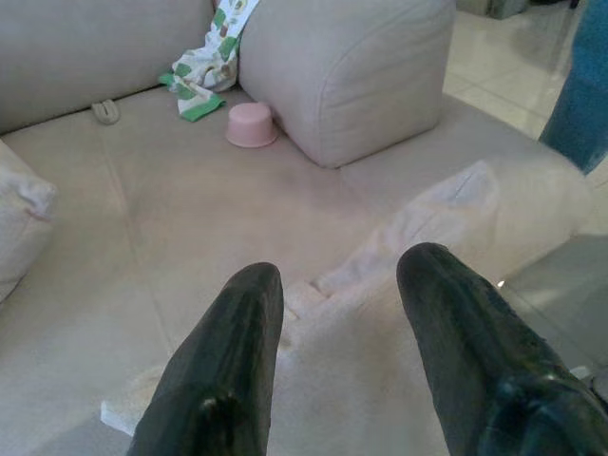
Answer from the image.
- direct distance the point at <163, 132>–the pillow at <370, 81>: 34.0 cm
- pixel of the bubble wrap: bubble wrap not found
